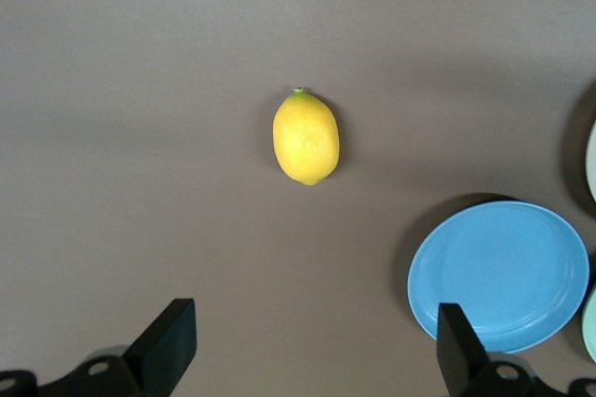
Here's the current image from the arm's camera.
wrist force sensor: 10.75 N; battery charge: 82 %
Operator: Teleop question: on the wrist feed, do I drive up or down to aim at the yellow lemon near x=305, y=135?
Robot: In the wrist camera image, pointing straight at the yellow lemon near x=305, y=135 requires the gripper to move up.
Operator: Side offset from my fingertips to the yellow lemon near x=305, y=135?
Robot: The left/right displacement of the yellow lemon near x=305, y=135 relative to the tool tip is 2.4 cm to the left.
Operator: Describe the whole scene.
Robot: A yellow lemon and a blue plate rest on a plain grey-brown surface. Parts of two pale round objects show at the right edge, and the gripper's two black fingers reach in from the bottom.
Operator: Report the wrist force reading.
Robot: The wrist force sensor reads 10.75 N.
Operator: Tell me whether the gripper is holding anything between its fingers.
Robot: No, there is nothing between the gripper's fingers.
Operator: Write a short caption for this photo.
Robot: A robot gripper hovers over a table with a lemon and a blue plate.
